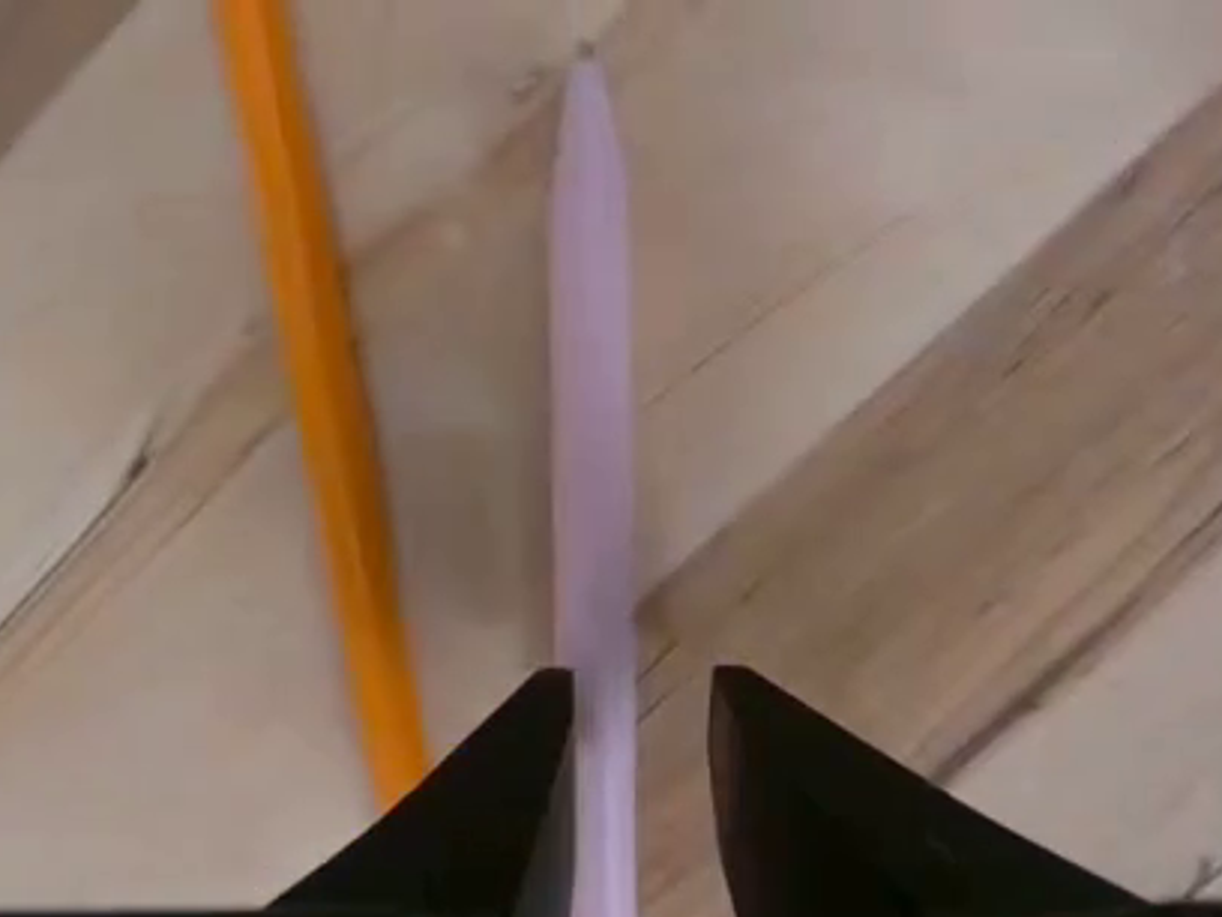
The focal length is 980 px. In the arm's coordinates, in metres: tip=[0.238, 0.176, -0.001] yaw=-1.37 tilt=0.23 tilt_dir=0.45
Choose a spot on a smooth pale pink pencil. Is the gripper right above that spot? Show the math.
Smooth pale pink pencil: pixel (591, 190)
Going straight down, the gripper lands at: (650, 686)
Error right in the image ≈ -0.008 m
Error up in the image ≈ 0.058 m
Image right, in the arm's axes = (cos(yaw), sin(yaw)) = (cos(-1.37), sin(-1.37)) = (0.199, -0.980)
Image up, in the arm's axes = (-sin(yaw), cos(yaw)) = (0.980, 0.199)
Move = error right × image right + error up × image up = -0.008 × (0.199, -0.980) + 0.058 × (0.980, 0.199) = (0.055, 0.019) m
New position = tip + move = (0.238, 0.176) + (0.055, 0.019) = (0.293, 0.195) m
Distance to move = √(0.055² + 0.019²) = 0.058 m
Lined up (within 0.02 m)? 0.058 ≥ 0.02, so no
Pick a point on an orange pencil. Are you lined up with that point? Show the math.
Orange pencil: pixel (351, 439)
Going straight down, the gripper lands at: (650, 686)
Error right in the image ≈ -0.036 m
Error up in the image ≈ 0.030 m
Image right, in the arm's axes = (cos(yaw), sin(yaw)) = (cos(-1.37), sin(-1.37)) = (0.199, -0.980)
Image up, in the arm's axes = (-sin(yaw), cos(yaw)) = (0.980, 0.199)
Move = error right × image right + error up × image up = -0.036 × (0.199, -0.980) + 0.030 × (0.980, 0.199) = (0.022, 0.041) m
New position = tip + move = (0.238, 0.176) + (0.022, 0.041) = (0.260, 0.217) m
Distance to move = √(0.022² + 0.041²) = 0.047 m
Lined up (within 0.02 m)? 0.047 ≥ 0.02, so no
